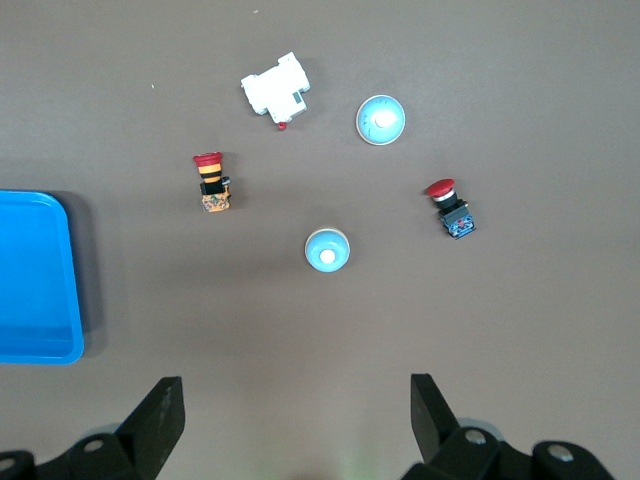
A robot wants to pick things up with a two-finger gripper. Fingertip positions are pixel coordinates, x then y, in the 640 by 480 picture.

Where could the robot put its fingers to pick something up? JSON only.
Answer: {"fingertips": [[431, 217], [469, 197]]}

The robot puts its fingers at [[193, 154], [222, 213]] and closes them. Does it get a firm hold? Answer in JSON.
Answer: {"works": true}

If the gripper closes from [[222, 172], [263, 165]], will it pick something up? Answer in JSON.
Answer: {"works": false, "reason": "finger_hits_object"}

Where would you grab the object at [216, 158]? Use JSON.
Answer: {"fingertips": [[197, 184], [237, 179]]}

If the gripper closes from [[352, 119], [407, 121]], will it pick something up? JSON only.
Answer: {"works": true}

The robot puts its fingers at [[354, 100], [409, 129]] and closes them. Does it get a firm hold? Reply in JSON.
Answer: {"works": true}

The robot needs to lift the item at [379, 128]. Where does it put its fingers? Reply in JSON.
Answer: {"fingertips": [[368, 90], [391, 149]]}

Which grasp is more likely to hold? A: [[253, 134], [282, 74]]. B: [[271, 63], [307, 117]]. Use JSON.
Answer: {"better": "B", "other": "finger_hits_object"}

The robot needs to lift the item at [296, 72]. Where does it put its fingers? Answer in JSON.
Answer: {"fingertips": [[261, 120], [307, 68]]}

